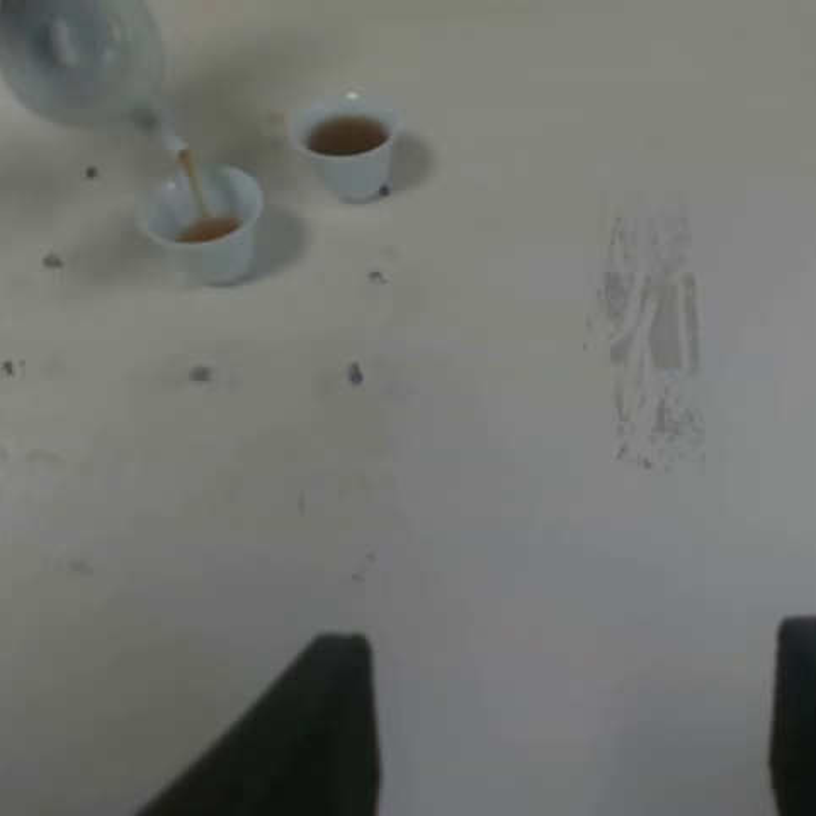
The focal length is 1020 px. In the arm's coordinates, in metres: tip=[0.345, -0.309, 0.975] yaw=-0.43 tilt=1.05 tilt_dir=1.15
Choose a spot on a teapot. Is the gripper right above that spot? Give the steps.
Teapot: pixel (80, 50)
Spot straight below the gripper: below the picture
Gap right in the picture: about -0.201 m
Gap up in the picture: about 0.357 m
Picture right, in the arm's axes = (cos(yaw), sin(yaw)) = (cos(-0.43), sin(-0.43)) = (0.909, -0.417)
Picture up, in the arm's axes = (-sin(yaw), cos(yaw)) = (0.417, 0.909)
Move = gap right * picture right + gap up * picture up = -0.201 * (0.909, -0.417) + 0.357 * (0.417, 0.909) = (-0.034, 0.408) m
Goal = tip + move = (0.345, -0.309) + (-0.034, 0.408) = (0.311, 0.099) m
Distance to move = sqrt((-0.034)^2 + 0.408^2) = 0.409 m
Lined up (within 0.02 m)? 0.409 >= 0.02, so no
